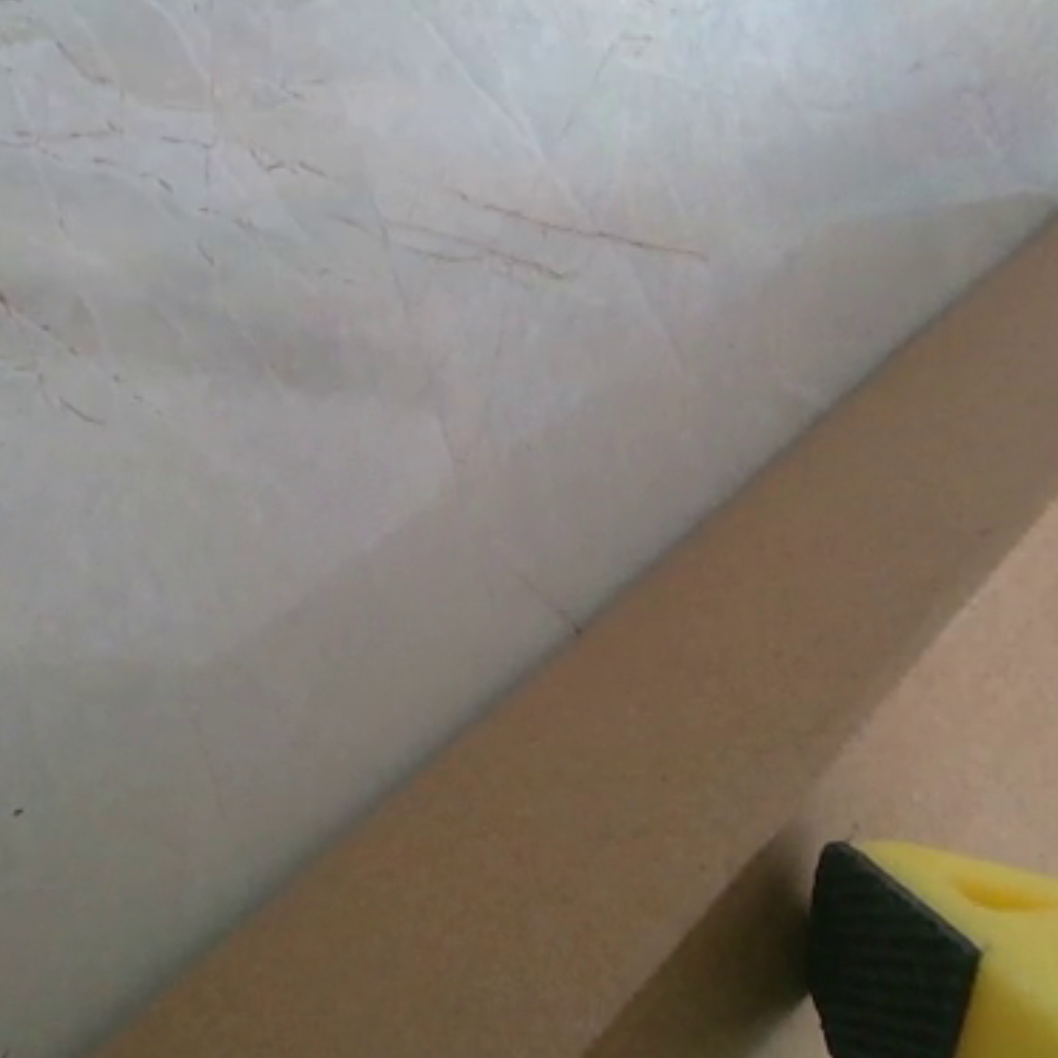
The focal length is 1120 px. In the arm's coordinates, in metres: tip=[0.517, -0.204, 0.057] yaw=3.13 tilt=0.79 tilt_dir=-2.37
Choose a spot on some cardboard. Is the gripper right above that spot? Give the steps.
Cardboard: pixel (420, 993)
Spot straight below the gripper: (203, 824)
Offset right in the image: about 0.007 m
Offset up in the image: about -0.011 m
Image right, in the arm's axes = (cos(yaw), sin(yaw)) = (cos(3.13), sin(3.13)) = (-1.000, 0.012)
Image up, in the arm's axes = (-sin(yaw), cos(yaw)) = (-0.012, -1.000)
Move = offset right * image right + offset up * image up = 0.007 * (-1.000, 0.012) + (-0.011) * (-0.012, -1.000) = (-0.007, 0.011) m
New position = tip + move = (0.517, -0.204) + (-0.007, 0.011) = (0.510, -0.193) m
Distance to move = sqrt((-0.007)^2 + 0.011^2) = 0.013 m
Lined up (within 0.02 m)? 0.013 < 0.02, so yes
